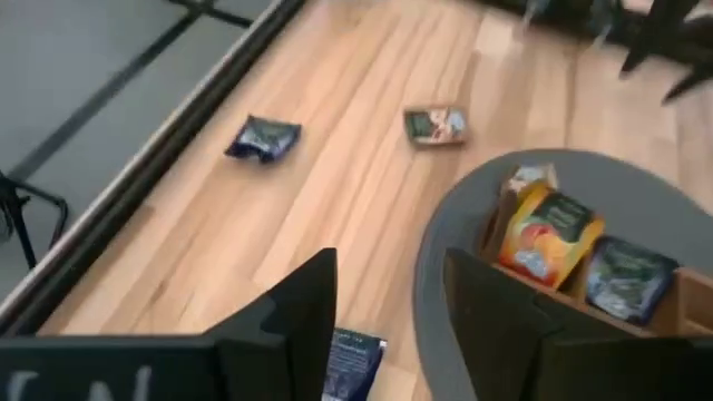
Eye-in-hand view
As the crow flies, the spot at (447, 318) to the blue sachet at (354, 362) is 3.6 in.
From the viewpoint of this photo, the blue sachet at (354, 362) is 10.8 in away.
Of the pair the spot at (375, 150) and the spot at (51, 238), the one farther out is the spot at (51, 238).
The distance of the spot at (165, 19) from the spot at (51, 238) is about 46.3 in.
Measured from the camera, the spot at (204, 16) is 70.4 in away.
